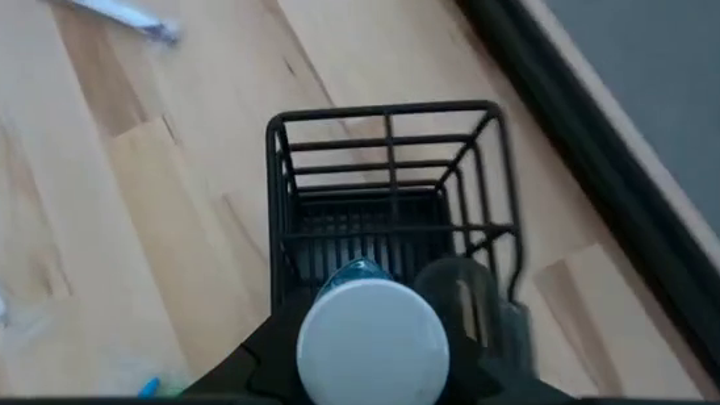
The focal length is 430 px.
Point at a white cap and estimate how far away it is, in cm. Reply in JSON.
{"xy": [371, 341], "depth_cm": 6.6}
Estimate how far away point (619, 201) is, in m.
0.21
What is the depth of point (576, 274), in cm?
21.7
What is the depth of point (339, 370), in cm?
6.6
